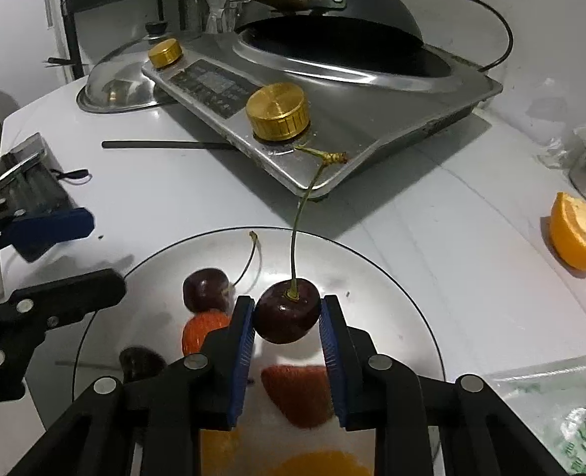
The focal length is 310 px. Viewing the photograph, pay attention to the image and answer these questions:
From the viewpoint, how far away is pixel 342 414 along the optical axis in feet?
0.229

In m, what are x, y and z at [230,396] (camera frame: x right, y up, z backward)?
(-0.016, -0.041, -0.070)

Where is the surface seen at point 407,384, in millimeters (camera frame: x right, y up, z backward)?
(29, -38, -68)

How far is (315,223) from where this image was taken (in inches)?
9.29

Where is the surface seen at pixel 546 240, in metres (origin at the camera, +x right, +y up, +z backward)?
(0.263, -0.007, -0.237)

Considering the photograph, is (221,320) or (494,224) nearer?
(221,320)

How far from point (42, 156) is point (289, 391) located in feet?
1.037

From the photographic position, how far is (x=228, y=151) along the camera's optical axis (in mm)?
293

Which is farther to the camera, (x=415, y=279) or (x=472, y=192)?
(x=472, y=192)

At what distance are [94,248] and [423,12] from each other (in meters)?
0.618

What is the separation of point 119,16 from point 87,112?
2.357 feet

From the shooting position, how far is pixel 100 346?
0.131 meters

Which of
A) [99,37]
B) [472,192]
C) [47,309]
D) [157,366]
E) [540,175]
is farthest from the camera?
[99,37]

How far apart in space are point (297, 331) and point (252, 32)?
1.177 ft

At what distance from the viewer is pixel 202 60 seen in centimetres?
27.7

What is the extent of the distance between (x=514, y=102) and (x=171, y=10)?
3.409 feet

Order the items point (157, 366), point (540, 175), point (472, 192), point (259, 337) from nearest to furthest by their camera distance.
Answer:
point (157, 366), point (259, 337), point (472, 192), point (540, 175)

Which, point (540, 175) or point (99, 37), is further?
point (99, 37)

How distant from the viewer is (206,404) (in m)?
0.067

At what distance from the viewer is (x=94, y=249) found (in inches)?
8.07

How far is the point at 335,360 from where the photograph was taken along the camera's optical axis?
8.6 cm

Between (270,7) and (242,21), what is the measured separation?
6.6 centimetres

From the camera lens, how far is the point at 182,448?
0.161 ft
